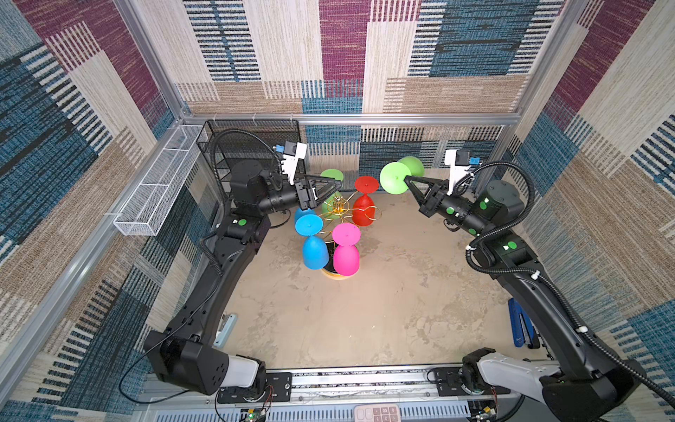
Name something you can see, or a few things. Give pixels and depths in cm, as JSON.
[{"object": "pink wine glass", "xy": [346, 260], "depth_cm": 77.3}]
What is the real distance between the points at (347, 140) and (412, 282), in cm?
59.6
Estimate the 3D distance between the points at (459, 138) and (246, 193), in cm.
90.6
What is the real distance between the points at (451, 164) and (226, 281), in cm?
47.9
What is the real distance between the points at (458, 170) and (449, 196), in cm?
5.6
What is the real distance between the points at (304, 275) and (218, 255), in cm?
51.4
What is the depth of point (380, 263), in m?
1.005
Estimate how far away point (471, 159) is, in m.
0.523
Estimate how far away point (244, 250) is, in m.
0.491
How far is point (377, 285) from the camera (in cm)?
94.7
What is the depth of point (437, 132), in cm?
104.2
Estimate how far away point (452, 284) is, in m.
0.945
